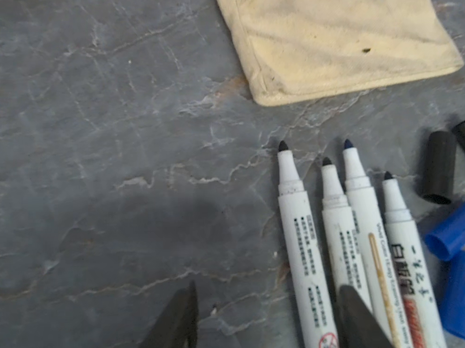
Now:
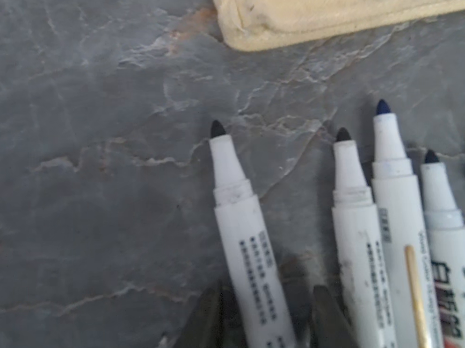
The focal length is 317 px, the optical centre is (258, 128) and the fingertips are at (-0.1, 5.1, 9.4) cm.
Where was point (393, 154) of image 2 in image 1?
[356, 174]
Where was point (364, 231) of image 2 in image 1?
[337, 224]
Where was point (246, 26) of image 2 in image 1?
[269, 90]
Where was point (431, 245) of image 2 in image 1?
[389, 233]
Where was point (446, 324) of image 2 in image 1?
[404, 286]
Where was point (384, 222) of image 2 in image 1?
[355, 219]
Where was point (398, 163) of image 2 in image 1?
[360, 179]
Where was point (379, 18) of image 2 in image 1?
[350, 87]
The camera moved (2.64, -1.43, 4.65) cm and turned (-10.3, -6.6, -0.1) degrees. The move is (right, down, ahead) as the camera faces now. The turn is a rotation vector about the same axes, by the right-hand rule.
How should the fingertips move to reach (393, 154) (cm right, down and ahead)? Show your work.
Same point in image 1: (356, 174)
Lens distortion: small, but non-square pixels can throw off triangulation
Estimated depth ≈ 9.9 cm
Right of the camera = (x - centre x) · depth / focal length = (393 - 258) · 9.9 / 317 = 4.2 cm
Down from the camera = (y - centre y) · depth / focal length = (154 - 128) · 9.9 / 317 = 0.8 cm
Offset = (right, down, depth) - fingertips = (4.2, 0.8, 9.9) - (-0.1, 5.1, 9.4) = (4.3, -4.3, 0.5) cm
Between the fingers? no
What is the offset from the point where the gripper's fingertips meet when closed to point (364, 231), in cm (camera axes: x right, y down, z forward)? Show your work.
Same point in image 1: (337, 224)
Lens distortion: small
Corrected for the turn = (337, 224) rotated by (10.3, 6.6, 0.1) degrees = (373, 167)
Shift in y = 167 - 231 = -64 px
Pixels from centre = 167 - 128 = 39 px
Depth = (focal length · move down - pixels from centre · move ahead) / shift = (317 · (-1.43) - 39 · 4.65) / (-64) = (-453.31 - 181.35) / (-64) = -634.66 / (-64) = 9.9 cm
Right of the camera ≈ 3.3 cm
Down from the camera ≈ 3.0 cm
Offset = (right, down, depth) - fingertips = (3.3, 3.0, 9.9) - (-0.1, 5.1, 9.4) = (3.4, -2.1, 0.5) cm
Between the fingers? maybe
